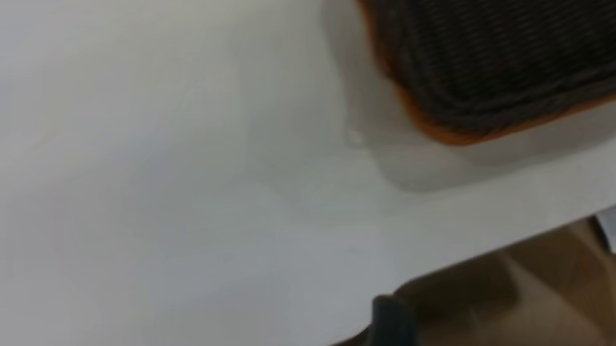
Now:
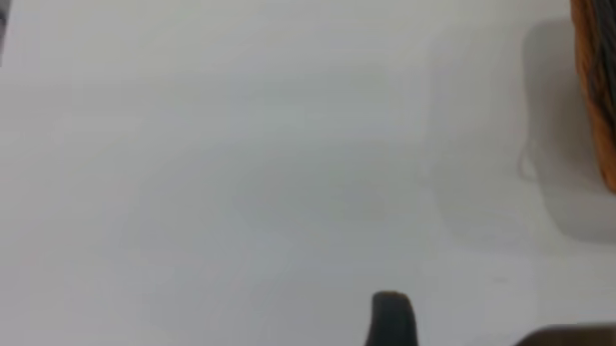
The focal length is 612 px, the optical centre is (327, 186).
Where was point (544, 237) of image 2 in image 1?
[383, 199]
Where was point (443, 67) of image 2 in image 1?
[249, 57]
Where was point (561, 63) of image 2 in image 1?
[359, 24]
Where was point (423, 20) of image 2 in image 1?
[217, 12]
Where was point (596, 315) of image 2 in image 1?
[444, 258]
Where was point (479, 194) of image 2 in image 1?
[316, 175]
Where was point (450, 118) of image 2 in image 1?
[270, 108]
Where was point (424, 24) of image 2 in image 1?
[219, 16]
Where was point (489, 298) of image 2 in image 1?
[349, 273]
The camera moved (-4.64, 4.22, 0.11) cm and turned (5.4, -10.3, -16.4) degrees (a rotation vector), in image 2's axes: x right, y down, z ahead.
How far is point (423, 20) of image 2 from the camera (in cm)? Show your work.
Same point in image 1: (217, 12)
Lens distortion: small
Corrected for the turn = (217, 12) rotated by (-5.4, 10.3, 16.4) degrees = (372, 66)
Parallax in x = 372 - 423 = -51 px
Pixels from centre = 372 - 327 = 45 px
Depth = (focal length · move right - pixels from centre · move ahead) / parallax = (612 · (-4.64) - 45 · 0.11) / (-51) = (-2839.68 - 4.95) / (-51) = -2844.63 / (-51) = 55.8 cm
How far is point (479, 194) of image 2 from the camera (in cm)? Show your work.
Same point in image 1: (316, 175)
Lens distortion: small
Corrected for the turn = (316, 175) rotated by (-5.4, 10.3, 16.4) degrees = (421, 246)
Parallax in x = 421 - 479 = -58 px
Pixels from centre = 421 - 327 = 94 px
Depth = (focal length · move right - pixels from centre · move ahead) / parallax = (612 · (-4.64) - 94 · 0.11) / (-58) = (-2839.68 - 10.34) / (-58) = -2850.02 / (-58) = 49.1 cm
